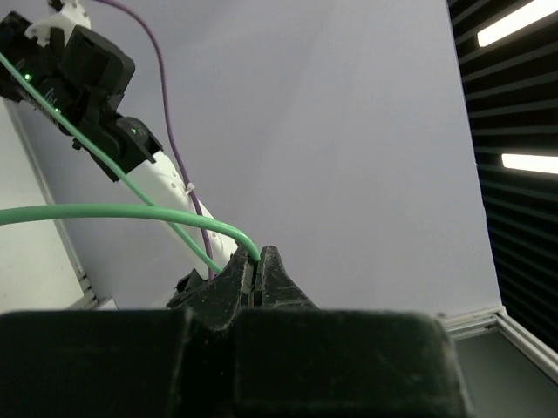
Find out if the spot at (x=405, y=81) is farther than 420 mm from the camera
yes
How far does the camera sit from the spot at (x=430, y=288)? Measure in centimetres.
around 84.1 cm
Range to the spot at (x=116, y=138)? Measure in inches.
around 16.0 in
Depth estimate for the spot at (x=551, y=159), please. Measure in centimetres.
around 205.2 cm
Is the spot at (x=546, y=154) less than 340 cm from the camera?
yes
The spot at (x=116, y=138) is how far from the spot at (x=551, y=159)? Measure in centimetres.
around 250.8 cm
